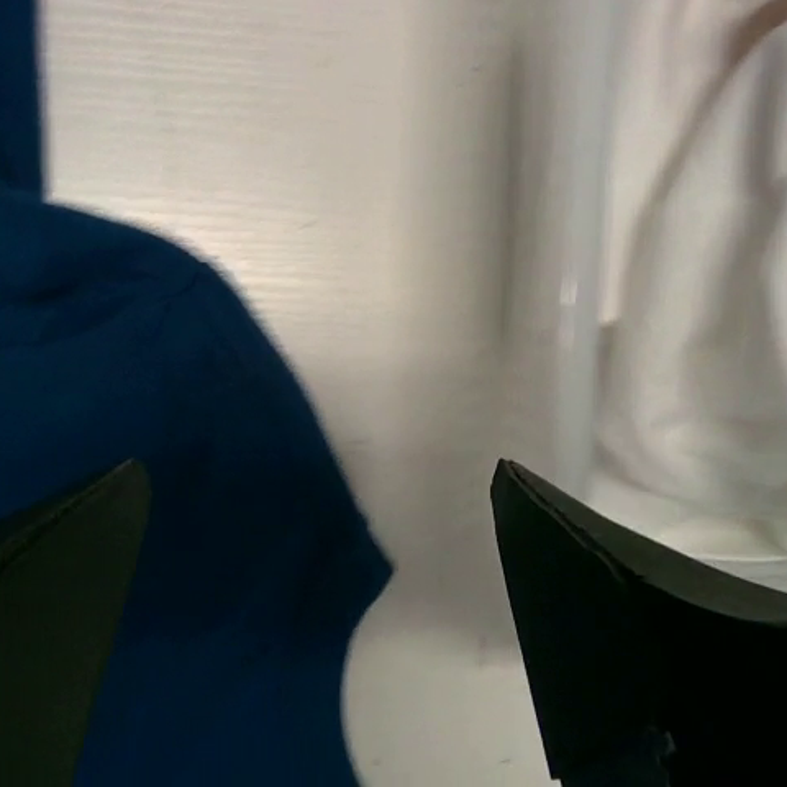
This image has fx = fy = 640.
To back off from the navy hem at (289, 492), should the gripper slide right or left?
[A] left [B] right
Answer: B
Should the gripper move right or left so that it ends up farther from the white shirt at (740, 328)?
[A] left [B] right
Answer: A
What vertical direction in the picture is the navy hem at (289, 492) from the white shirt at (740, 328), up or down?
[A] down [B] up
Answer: A
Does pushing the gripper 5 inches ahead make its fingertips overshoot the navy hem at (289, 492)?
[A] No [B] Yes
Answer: B
